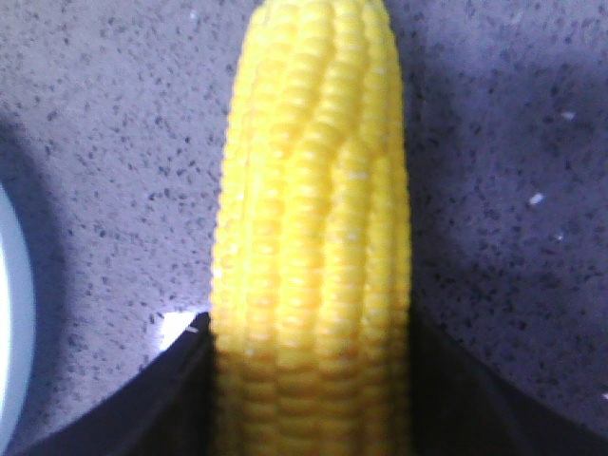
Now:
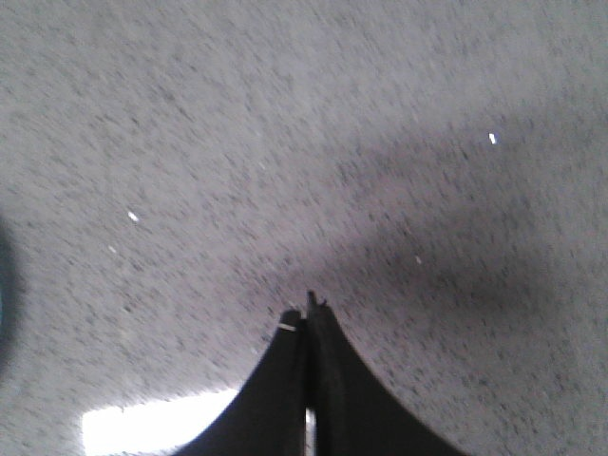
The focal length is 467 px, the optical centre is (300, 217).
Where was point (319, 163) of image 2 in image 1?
out of view
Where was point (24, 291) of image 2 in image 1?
[69, 345]
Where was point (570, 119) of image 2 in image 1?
out of view
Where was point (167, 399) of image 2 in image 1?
out of view
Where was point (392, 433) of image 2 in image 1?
on the gripper
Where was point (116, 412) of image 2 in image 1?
out of view
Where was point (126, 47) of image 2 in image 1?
out of view
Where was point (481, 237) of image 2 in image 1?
out of view
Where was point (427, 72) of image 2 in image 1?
out of view
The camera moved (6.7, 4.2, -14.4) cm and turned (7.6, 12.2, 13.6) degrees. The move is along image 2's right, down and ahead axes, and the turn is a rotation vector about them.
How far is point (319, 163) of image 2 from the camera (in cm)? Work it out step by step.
In image 1: out of view, so can't triangulate
Estimated depth ≈ 28.4 cm
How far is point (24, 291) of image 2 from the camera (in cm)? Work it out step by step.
In image 1: (69, 345)
Lens distortion: small
With the camera's turn undone = (69, 345) rotated by (-7.6, -12.2, -13.6) degrees = (-35, 514)
Shift in y = 514 − 291 = 223 px
Pixels from centre = 514 − 217 = 297 px
Depth = (focal length × move down − pixels from centre × move ahead) ÷ shift = (467 × 4.2 − 297 × (-14.4)) ÷ 223 = (1961.4 − (-4276.8)) ÷ 223 = 6238.2 ÷ 223 = 28.0 cm
